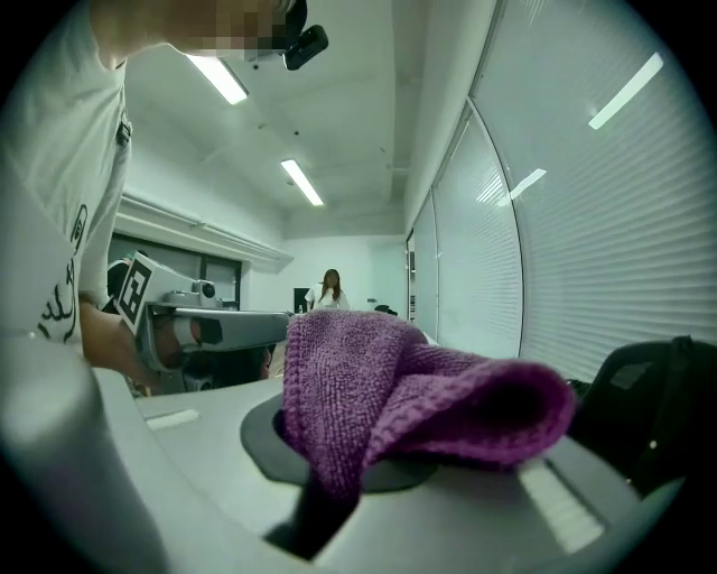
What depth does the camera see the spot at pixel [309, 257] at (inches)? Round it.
160 inches
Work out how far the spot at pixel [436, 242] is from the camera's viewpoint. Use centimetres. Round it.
171 centimetres
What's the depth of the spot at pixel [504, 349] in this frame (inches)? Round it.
25 inches
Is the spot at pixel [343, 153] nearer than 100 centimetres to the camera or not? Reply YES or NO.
NO
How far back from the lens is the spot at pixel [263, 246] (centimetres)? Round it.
296 centimetres
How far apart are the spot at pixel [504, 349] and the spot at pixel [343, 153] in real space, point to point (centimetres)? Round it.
321 centimetres
